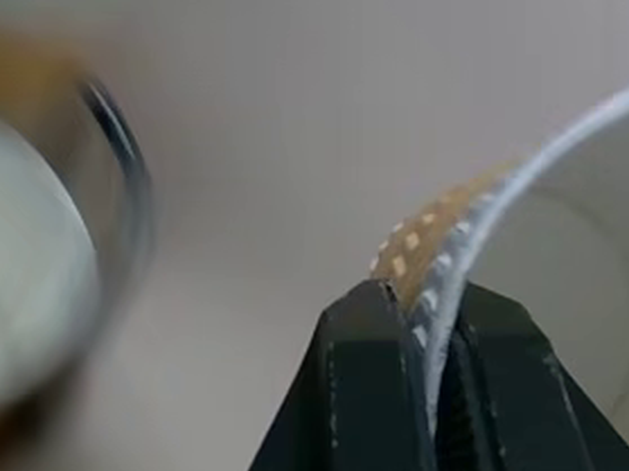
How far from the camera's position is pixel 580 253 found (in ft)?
0.470

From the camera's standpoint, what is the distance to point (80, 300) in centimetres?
23.1

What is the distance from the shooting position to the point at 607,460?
2.60 inches

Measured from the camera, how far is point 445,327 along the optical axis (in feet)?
0.251

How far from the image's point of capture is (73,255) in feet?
0.758

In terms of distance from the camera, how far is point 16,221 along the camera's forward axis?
23.3cm

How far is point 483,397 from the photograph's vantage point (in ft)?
0.231

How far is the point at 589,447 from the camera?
0.219 feet

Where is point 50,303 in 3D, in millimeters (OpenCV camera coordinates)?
(-67, 17, 227)

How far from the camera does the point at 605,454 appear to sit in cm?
6.7
